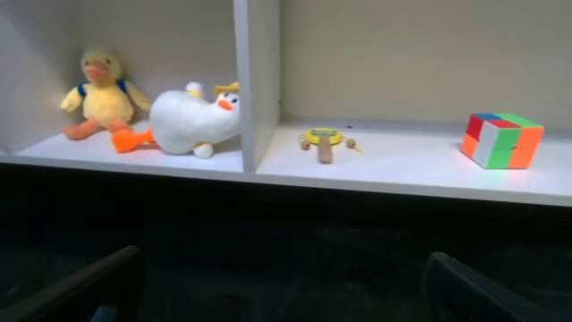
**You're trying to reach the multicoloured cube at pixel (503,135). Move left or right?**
right

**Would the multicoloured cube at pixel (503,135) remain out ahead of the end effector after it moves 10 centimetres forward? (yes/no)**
Yes.

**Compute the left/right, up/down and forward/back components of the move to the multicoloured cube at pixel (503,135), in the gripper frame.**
23.1 centimetres right, then 4.5 centimetres down, then 22.4 centimetres forward.

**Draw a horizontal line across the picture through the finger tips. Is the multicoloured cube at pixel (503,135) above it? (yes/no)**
Yes.

